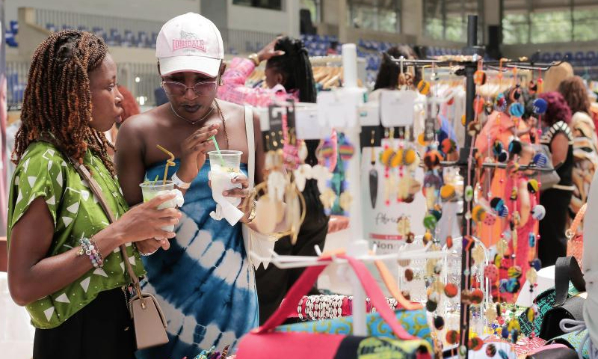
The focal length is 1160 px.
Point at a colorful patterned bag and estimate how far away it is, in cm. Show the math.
Location: (373, 324)
Edges: (274, 330), (427, 324)
Size in the image = √((427 − 274)² + (330 − 324)²) = 153 px
True size ≈ 29.5 cm
Depth = focal length × true size ÷ size in the image = 1160 × 29.5 ÷ 153 = 223.7 cm
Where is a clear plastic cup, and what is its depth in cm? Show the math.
Location: (224, 172)
Edges: (224, 150), (229, 201)
Size in the image = √((229 − 224)² + (201 − 150)²) = 51 px
True size ≈ 11.9 cm
Depth = focal length × true size ÷ size in the image = 1160 × 11.9 ÷ 51 = 270.7 cm
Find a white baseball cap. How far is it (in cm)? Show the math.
Location: (190, 45)
Edges: (155, 42), (223, 49)
Size in the image = √((223 − 155)² + (49 − 42)²) = 68 px
True size ≈ 16.5 cm
Depth = focal length × true size ÷ size in the image = 1160 × 16.5 ÷ 68 = 281.5 cm
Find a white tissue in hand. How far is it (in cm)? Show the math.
Location: (223, 201)
Edges: (220, 171), (231, 225)
Size in the image = √((231 − 220)² + (225 − 171)²) = 55 px
True size ≈ 13.0 cm
Depth = focal length × true size ÷ size in the image = 1160 × 13.0 ÷ 55 = 274.2 cm
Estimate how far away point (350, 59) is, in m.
2.176
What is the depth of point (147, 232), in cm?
258.8
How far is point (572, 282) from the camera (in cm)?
292.1
